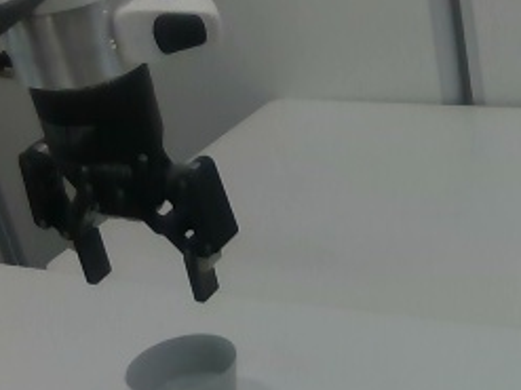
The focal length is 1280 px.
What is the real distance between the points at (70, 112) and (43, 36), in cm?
5.2
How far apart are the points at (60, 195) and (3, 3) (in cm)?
24.1
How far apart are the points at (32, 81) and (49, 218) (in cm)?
13.8
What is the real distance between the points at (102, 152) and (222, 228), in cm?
9.3
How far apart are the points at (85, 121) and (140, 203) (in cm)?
6.9
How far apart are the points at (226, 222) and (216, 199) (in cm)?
1.9
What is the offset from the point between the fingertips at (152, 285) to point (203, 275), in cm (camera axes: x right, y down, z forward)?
4.3, -0.4, -3.8
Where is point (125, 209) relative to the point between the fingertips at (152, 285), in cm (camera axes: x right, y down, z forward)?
-0.7, -4.7, -5.2
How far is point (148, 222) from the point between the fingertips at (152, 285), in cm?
7.3
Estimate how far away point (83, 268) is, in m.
0.915
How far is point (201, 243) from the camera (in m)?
0.849
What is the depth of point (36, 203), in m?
0.890
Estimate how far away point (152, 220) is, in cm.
84.7
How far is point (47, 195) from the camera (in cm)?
88.4
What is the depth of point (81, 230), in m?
0.894
